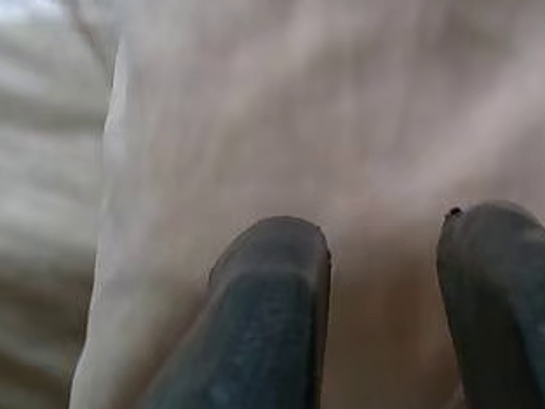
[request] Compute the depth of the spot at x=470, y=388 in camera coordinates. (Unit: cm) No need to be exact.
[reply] 9 cm.
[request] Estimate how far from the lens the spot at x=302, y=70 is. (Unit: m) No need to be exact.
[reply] 0.16 m.
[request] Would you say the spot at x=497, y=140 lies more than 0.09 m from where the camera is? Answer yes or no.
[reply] Yes.
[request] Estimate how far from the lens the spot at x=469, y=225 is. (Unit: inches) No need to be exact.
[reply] 4 in.
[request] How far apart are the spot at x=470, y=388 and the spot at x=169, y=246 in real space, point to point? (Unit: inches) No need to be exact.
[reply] 4 in.
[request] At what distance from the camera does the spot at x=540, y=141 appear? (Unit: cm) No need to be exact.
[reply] 15 cm.
